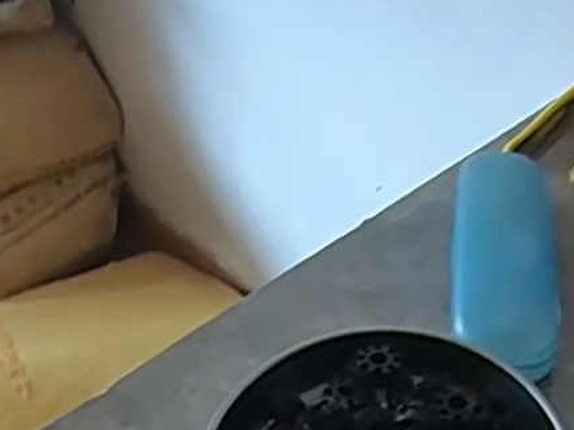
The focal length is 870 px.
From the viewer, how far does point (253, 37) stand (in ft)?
5.640

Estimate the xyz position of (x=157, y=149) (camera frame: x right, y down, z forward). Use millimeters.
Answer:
(-253, -129, 1703)

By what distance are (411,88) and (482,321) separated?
4.940 feet

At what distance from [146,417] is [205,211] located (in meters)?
1.417

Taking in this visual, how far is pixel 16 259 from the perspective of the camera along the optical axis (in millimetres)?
1567

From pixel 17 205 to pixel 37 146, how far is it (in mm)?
126

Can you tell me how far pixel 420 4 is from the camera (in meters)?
1.849

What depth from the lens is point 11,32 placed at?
1451 millimetres

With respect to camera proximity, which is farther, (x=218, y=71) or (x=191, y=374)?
(x=218, y=71)

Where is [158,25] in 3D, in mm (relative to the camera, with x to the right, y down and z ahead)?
(-234, -346, 1584)

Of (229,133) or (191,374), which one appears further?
(229,133)

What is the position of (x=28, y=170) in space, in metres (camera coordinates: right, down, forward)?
(-0.459, -0.079, 1.558)

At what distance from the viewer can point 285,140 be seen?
1823mm

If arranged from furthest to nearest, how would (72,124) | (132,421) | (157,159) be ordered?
(157,159) > (72,124) > (132,421)

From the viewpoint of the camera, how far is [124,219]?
1.748 meters

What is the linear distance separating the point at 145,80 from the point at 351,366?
51.47 inches

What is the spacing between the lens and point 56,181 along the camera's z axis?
63.36 inches

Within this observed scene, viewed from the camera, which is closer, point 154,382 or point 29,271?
point 154,382

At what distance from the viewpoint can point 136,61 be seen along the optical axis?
1.582m

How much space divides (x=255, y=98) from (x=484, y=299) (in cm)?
140.6

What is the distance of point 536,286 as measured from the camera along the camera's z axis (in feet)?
1.346

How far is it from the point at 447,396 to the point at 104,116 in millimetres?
1319

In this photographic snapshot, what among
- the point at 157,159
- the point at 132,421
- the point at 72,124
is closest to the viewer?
the point at 132,421
